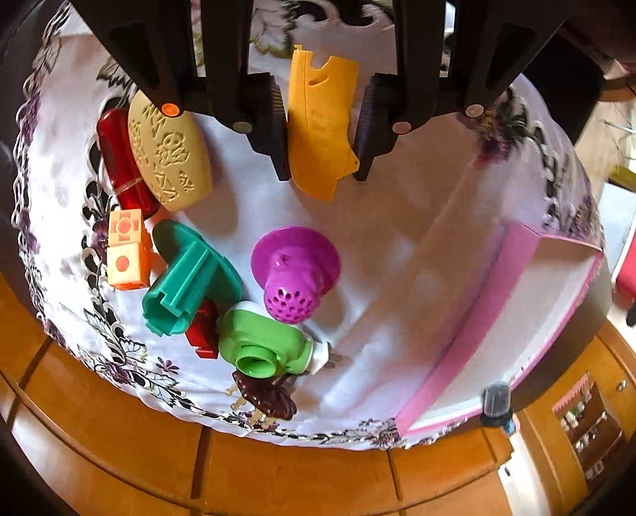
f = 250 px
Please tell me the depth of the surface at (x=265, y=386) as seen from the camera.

167 millimeters

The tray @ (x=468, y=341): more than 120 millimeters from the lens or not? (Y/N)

Y

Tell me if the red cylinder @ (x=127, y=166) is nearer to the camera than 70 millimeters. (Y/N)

N

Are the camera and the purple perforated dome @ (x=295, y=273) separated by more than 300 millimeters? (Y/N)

N

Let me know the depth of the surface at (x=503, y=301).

137 millimeters

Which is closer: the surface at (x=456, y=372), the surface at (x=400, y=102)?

the surface at (x=400, y=102)

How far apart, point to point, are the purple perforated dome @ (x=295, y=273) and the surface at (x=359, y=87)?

103 millimeters

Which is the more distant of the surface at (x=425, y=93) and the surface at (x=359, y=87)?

the surface at (x=359, y=87)

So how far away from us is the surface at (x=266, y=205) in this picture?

137 millimeters

